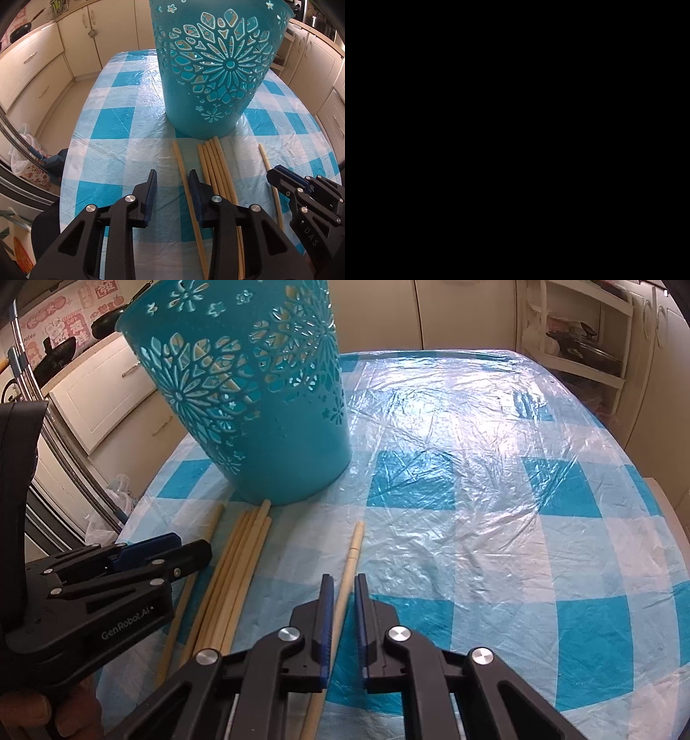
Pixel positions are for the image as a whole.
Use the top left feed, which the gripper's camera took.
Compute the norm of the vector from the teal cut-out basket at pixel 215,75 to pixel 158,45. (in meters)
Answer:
0.052 m.
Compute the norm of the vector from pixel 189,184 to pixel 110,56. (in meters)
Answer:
1.180 m.
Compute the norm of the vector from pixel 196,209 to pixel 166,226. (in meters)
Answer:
0.042 m.
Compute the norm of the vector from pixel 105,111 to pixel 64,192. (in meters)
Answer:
0.128 m.
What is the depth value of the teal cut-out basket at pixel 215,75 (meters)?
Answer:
0.079 m.
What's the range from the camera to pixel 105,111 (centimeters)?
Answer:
17.8 cm.
